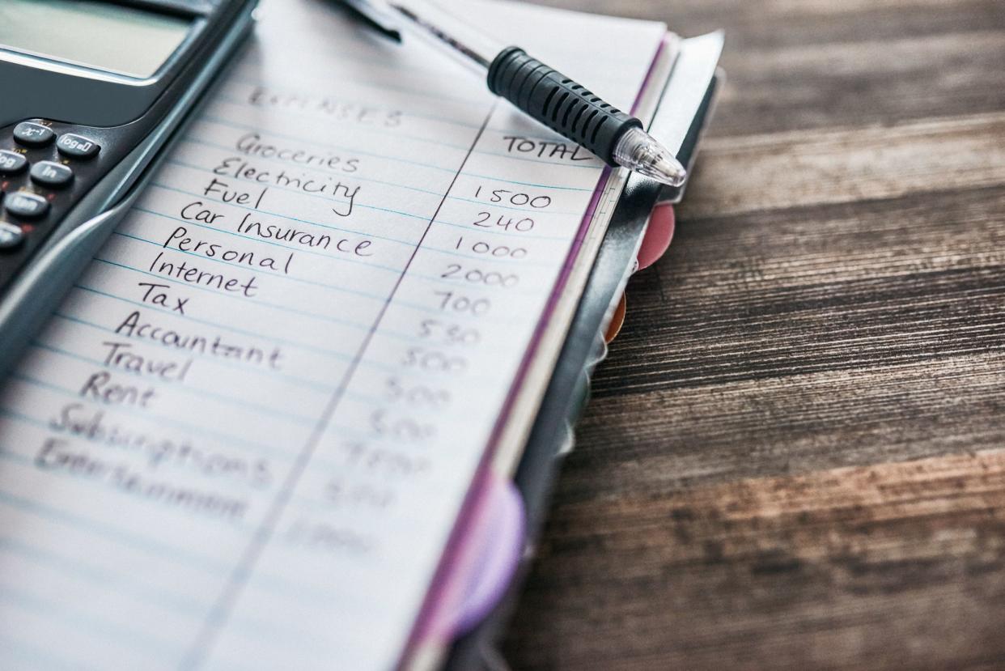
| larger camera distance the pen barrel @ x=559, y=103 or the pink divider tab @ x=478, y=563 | The pen barrel. |
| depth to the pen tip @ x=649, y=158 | 25.8 centimeters. |
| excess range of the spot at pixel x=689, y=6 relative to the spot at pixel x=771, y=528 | 11.7 centimeters. |
